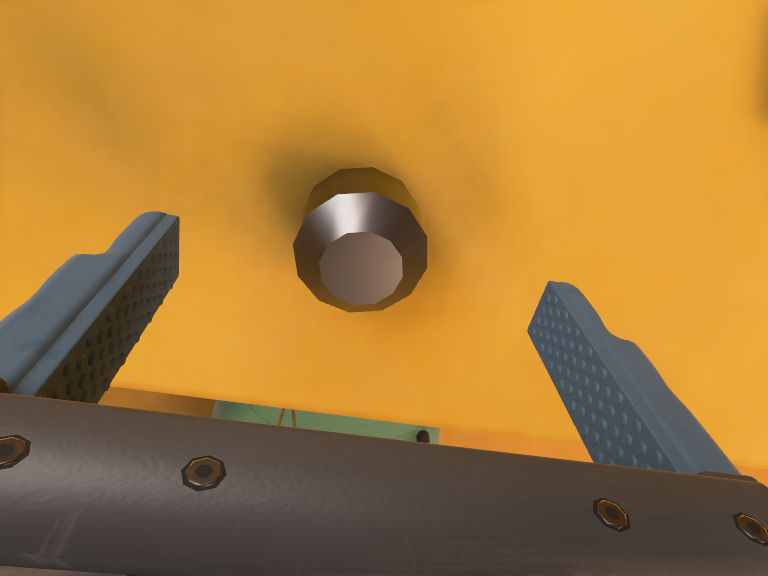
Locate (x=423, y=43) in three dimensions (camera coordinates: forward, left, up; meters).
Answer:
(0.152, -0.012, 0.075)

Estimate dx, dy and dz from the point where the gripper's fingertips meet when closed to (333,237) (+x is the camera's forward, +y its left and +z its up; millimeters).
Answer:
(-5, 10, 12)

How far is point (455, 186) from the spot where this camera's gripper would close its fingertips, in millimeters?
50

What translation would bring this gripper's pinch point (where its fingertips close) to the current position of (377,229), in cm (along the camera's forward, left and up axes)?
(-0.5, -0.3, 1.4)

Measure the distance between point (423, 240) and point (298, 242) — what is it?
0.039 metres

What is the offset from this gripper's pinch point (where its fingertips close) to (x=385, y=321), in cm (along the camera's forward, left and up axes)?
(5.2, -0.6, -1.7)

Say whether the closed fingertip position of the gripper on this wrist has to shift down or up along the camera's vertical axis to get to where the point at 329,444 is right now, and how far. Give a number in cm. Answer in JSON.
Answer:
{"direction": "down", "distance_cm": 2.3}

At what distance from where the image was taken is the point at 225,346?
20.7 centimetres

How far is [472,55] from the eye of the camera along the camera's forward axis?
0.155 m

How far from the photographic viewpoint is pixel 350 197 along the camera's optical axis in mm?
149

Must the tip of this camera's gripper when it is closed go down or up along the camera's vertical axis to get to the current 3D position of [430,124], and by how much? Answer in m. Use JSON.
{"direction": "up", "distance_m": 0.051}

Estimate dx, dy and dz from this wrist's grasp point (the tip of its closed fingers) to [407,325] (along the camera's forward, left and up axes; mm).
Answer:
(53, -15, -19)

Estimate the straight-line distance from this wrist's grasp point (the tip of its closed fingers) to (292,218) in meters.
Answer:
0.045

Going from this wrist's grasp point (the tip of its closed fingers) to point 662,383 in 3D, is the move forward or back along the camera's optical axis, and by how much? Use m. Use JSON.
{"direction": "back", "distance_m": 0.035}

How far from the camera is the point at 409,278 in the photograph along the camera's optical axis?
0.522 feet

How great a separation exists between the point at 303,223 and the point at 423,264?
1.59 inches

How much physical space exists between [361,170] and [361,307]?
46 millimetres

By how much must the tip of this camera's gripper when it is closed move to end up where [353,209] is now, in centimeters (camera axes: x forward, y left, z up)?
(-0.4, 0.4, 2.0)

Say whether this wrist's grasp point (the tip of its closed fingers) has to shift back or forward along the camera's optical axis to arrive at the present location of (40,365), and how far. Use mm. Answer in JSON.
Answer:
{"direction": "back", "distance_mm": 71}

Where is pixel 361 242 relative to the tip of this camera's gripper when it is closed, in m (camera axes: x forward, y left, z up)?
(-0.004, 0.002, 0.010)
